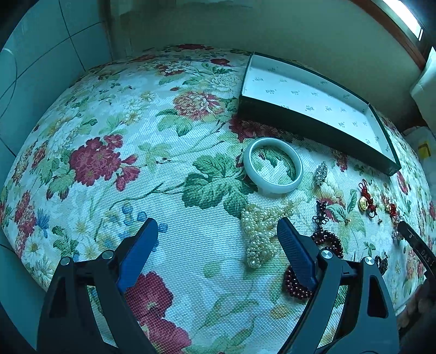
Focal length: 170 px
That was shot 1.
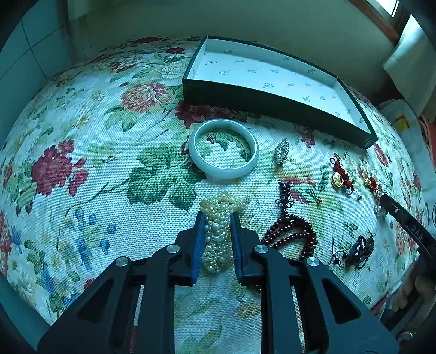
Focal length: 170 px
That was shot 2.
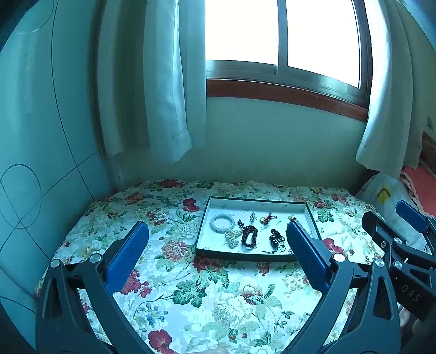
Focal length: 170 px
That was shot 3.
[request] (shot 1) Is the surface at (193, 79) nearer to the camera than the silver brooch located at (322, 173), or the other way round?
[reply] the silver brooch located at (322, 173)
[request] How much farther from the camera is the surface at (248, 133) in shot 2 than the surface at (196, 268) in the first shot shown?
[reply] 1.8 in
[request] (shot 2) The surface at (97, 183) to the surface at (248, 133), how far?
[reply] 6.3 in
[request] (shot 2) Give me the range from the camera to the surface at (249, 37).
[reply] 16.5 in
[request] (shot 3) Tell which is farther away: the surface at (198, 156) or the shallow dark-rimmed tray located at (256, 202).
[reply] the surface at (198, 156)
